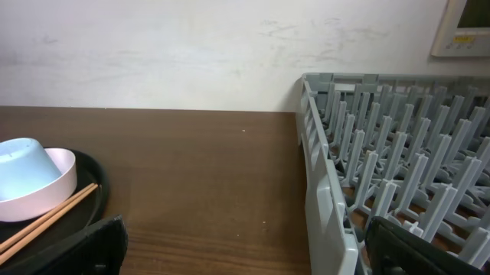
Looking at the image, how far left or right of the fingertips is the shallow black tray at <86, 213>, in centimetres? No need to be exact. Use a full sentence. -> Compared with the fingertips, the shallow black tray at <86, 213> sits off to the side by 21 cm to the left.
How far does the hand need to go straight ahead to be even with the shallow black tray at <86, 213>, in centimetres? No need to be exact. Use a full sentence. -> The gripper's remaining advance to be level with the shallow black tray at <86, 213> is 19 cm.
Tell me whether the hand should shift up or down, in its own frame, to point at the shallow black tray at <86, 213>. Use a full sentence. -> In the gripper frame, the vertical direction toward the shallow black tray at <86, 213> is down.
